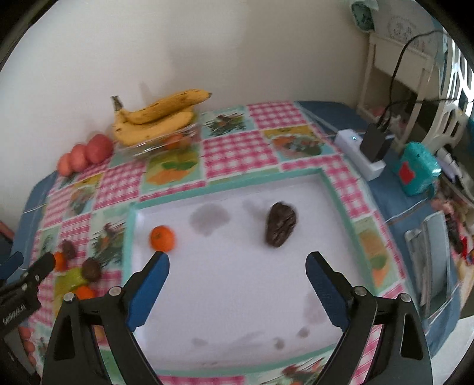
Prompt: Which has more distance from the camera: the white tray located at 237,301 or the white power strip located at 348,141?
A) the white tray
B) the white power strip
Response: B

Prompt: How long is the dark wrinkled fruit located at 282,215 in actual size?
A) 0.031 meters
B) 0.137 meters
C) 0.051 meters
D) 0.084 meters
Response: C

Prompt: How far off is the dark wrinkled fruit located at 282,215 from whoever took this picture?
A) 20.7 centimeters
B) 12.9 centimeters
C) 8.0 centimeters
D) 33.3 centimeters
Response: A

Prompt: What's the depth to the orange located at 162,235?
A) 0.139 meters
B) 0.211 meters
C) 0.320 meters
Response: B

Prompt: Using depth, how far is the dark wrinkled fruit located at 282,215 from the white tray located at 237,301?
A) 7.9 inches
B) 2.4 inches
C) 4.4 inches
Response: C

